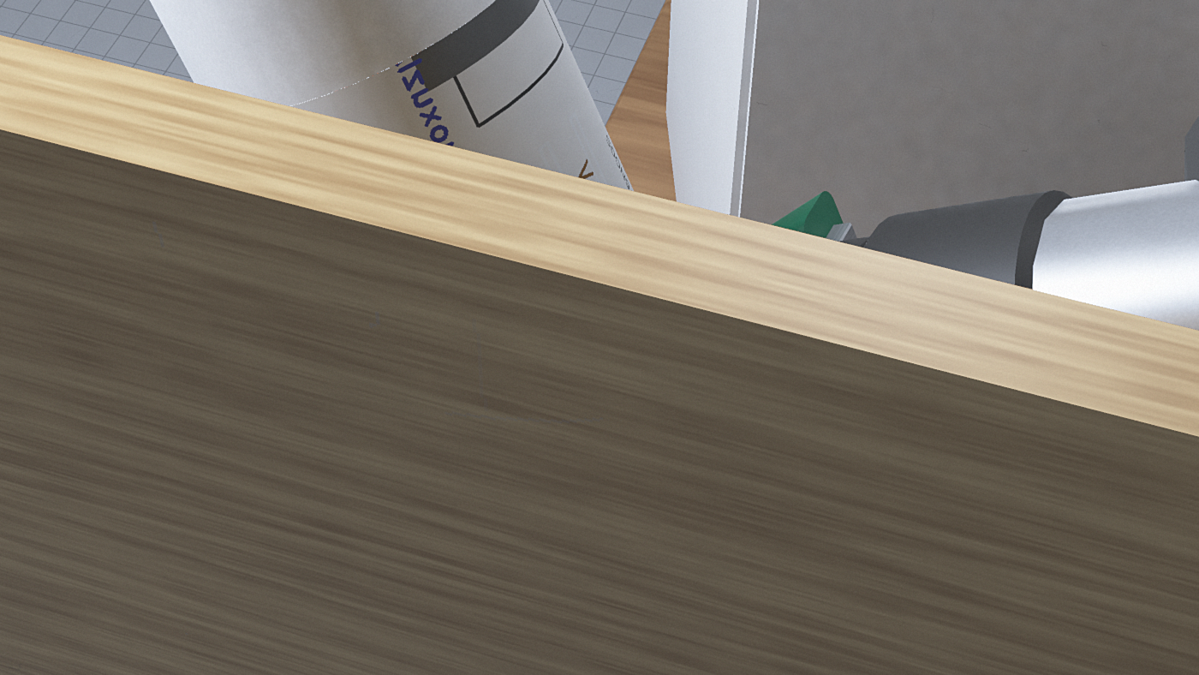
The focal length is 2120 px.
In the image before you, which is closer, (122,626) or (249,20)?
(122,626)

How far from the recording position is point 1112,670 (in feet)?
1.14

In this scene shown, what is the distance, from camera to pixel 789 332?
0.31 m

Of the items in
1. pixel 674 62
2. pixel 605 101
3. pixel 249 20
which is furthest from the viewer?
pixel 605 101

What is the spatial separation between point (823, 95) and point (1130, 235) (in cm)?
28.2

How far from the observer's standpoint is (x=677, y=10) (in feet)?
3.16

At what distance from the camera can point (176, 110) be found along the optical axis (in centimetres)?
34.2

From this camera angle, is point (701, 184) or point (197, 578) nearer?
point (197, 578)

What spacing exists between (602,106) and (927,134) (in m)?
1.48

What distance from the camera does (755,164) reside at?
0.76 m

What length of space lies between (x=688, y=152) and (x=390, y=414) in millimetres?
587

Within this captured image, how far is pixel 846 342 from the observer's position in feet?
1.02

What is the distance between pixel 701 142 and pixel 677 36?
0.11m

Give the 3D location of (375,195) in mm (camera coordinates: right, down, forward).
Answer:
(-35, -22, 330)

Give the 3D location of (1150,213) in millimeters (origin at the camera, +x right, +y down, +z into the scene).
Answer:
(120, -27, 463)

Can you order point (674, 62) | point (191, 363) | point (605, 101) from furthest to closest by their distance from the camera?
point (605, 101)
point (674, 62)
point (191, 363)

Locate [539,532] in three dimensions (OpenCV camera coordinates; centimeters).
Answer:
(-1.1, 3.4, 37.3)

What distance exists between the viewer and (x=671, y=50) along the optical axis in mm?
1003

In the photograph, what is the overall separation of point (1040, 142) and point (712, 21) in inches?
5.44

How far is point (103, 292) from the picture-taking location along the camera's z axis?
14.28 inches

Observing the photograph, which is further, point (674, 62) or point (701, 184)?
point (674, 62)

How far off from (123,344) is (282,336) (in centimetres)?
3.5

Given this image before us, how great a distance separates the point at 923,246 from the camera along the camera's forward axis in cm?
48.7
